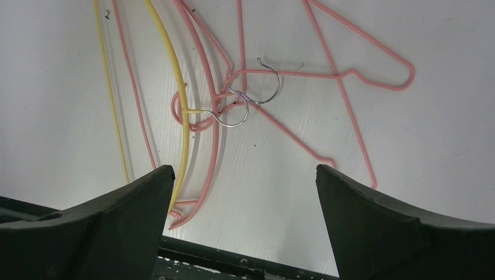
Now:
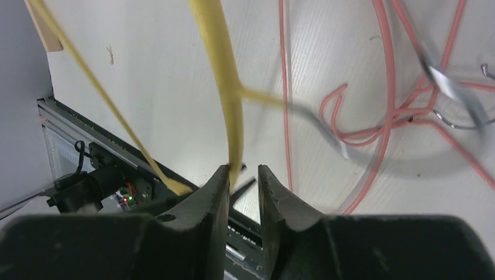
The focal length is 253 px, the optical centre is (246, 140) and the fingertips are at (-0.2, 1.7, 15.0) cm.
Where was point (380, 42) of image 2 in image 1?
[197, 48]
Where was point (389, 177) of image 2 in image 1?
[233, 149]
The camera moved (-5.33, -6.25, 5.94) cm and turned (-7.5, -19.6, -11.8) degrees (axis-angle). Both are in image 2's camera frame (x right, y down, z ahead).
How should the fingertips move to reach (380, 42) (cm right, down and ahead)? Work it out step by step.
Match in image 1: (197, 48)
Lens distortion: small
Without the rotation = (197, 48) rotated by (7.5, 19.6, 11.8) degrees = (309, 8)
Parallax in x = 309 - 380 = -71 px
Pixels from centre = 309 - 246 = 63 px
Depth = (focal length * move right - pixels from centre * move ahead) / parallax = (253 * (-5.33) - 63 * 5.94) / (-71) = (-1348.49 - 374.22) / (-71) = -1722.71 / (-71) = 24.3 cm
Right of the camera ≈ 13.1 cm
Down from the camera ≈ -9.5 cm
From the fingertips = (right, down, depth) - fingertips = (13.1, -9.5, 24.3) - (-0.2, 1.7, 15.0) = (13.3, -11.2, 9.3) cm
Between the fingers? no
